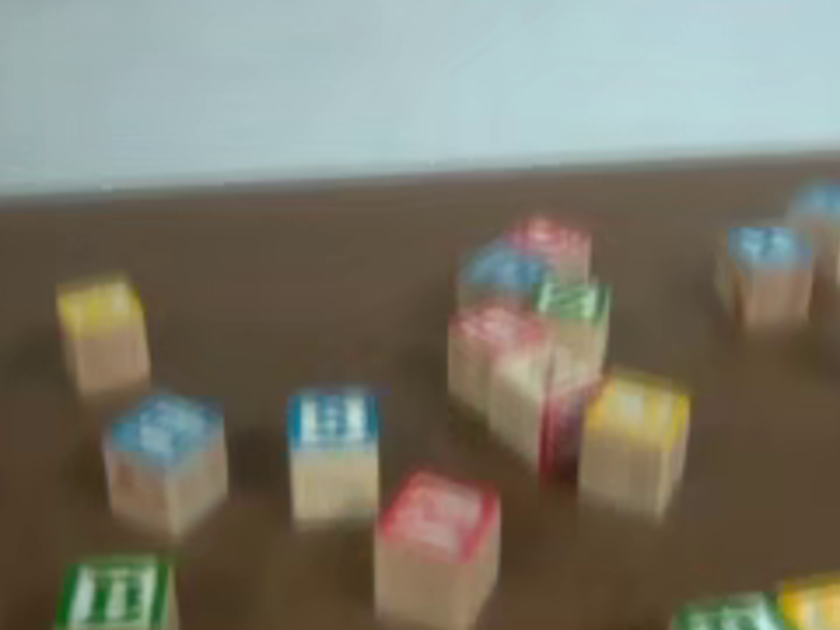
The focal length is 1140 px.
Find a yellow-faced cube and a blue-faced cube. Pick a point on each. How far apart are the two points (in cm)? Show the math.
Yellow-faced cube: pixel (635, 418), depth ~ 38.5 cm
Blue-faced cube: pixel (162, 446), depth ~ 38.1 cm
Difference across the image ~ 16.0 cm
Depth difference = 38.5 - 38.1 = 0.4 cm
Total distance = sqrt(difference across the image**2 + depth difference**2) = sqrt(16.0**2 + 0.4**2) = 16.0 cm
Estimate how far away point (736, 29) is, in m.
0.627
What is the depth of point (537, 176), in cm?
64.0
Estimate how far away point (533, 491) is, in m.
0.400
